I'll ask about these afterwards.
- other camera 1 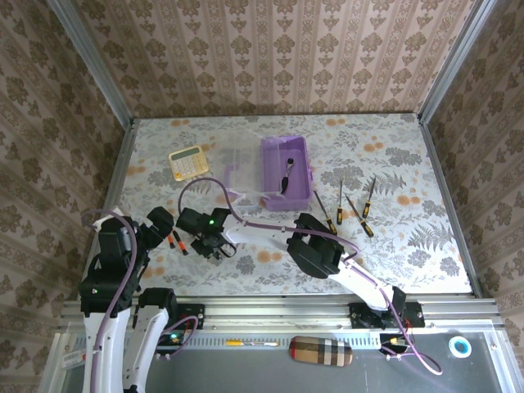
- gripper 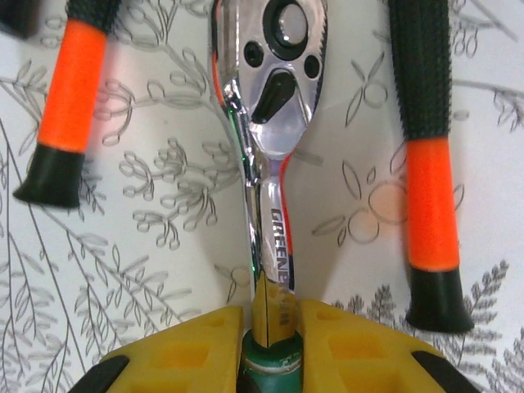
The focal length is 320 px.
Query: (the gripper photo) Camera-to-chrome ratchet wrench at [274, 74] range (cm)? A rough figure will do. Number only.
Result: 7
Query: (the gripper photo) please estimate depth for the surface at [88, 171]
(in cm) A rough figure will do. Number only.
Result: 9
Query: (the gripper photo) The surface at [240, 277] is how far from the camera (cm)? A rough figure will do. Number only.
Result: 9
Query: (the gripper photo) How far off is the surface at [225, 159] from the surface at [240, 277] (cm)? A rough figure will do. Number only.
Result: 4
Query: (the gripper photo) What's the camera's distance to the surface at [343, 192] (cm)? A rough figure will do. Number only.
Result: 9
